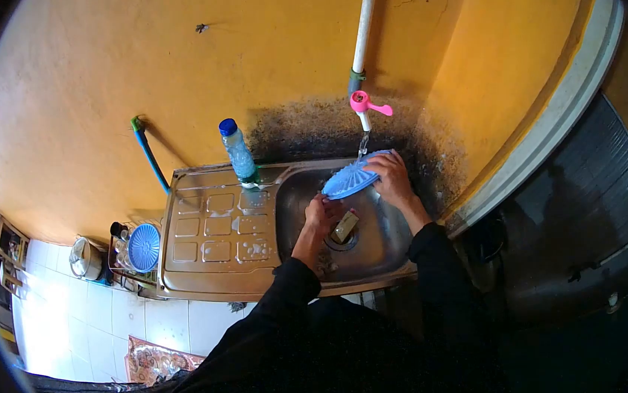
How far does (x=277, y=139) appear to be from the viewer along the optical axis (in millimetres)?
606

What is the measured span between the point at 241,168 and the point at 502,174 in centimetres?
60.7

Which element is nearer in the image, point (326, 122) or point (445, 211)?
point (445, 211)

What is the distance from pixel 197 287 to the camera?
0.497m

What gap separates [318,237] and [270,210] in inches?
7.14

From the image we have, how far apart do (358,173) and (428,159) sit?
0.718 ft

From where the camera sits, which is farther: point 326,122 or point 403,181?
point 326,122

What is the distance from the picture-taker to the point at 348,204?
74.0cm

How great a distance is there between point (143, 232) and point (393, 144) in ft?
3.326

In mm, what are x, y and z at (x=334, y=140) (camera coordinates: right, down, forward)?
(58, -156, 635)

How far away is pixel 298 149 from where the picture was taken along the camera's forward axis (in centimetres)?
64.7

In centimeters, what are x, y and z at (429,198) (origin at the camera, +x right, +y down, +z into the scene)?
(31.6, 0.8, 57.5)

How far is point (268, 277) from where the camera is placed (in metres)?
0.514

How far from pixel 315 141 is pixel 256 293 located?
426 millimetres

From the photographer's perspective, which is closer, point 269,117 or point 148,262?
point 269,117

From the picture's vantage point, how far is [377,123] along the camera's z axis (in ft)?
1.932

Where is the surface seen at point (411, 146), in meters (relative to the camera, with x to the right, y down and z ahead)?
(0.295, -0.149, 0.643)

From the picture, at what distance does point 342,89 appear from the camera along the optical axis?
1.572ft

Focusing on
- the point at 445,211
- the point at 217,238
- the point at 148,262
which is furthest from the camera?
the point at 148,262

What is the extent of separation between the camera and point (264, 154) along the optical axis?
647 millimetres

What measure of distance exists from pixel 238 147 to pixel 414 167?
500mm

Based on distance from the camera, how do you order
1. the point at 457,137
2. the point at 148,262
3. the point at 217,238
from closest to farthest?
the point at 457,137
the point at 217,238
the point at 148,262

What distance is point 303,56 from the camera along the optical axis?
0.401 metres
